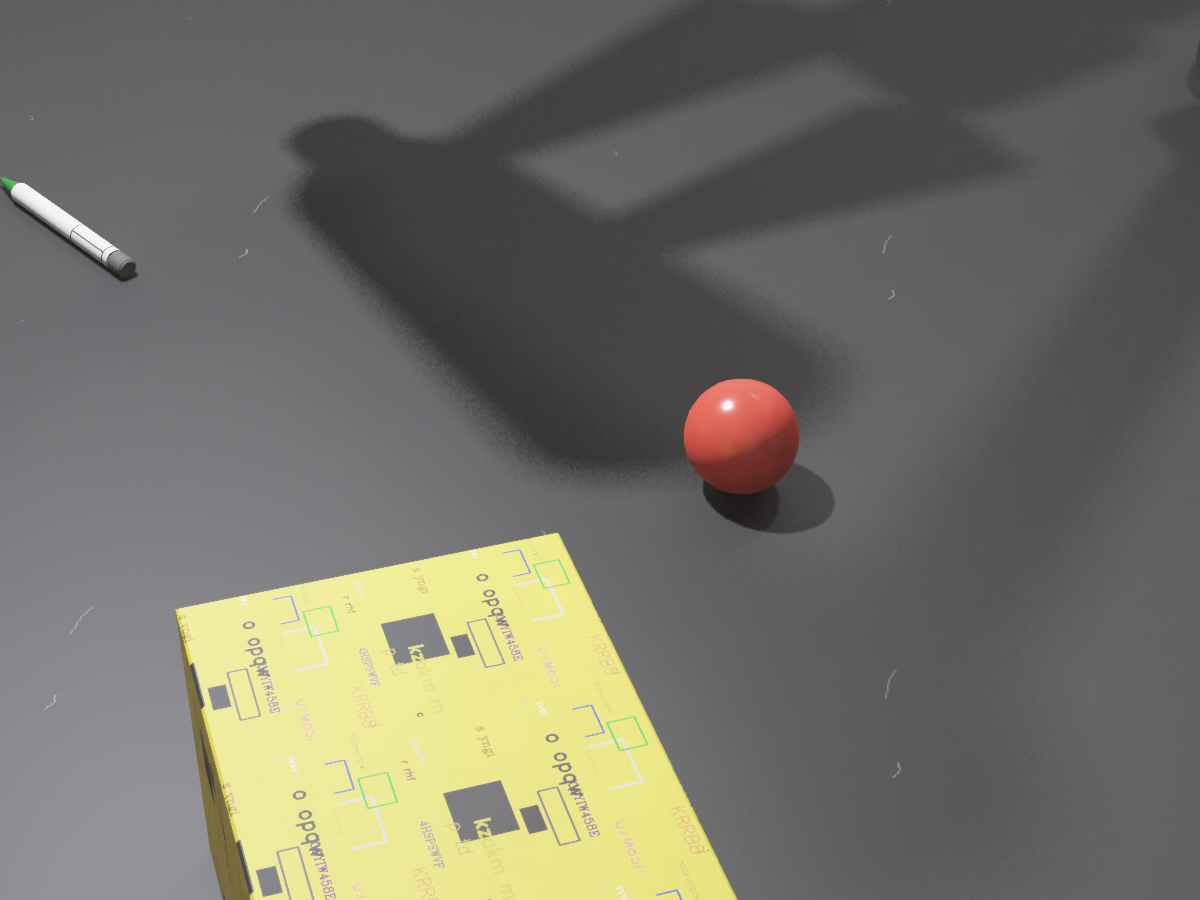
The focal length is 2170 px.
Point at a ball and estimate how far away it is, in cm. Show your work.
Location: (741, 436)
Edges: (684, 436), (799, 436)
Span in pixels = 799 - 684 = 115 px
Real span ≈ 4.2 cm
Distance = focal length × real span / span in pixels = 2170 × 4.2 / 115 = 79.3 cm
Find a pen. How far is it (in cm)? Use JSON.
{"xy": [71, 228], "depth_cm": 94.0}
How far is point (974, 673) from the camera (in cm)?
73.7
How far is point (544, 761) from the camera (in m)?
0.564
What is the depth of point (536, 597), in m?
0.615
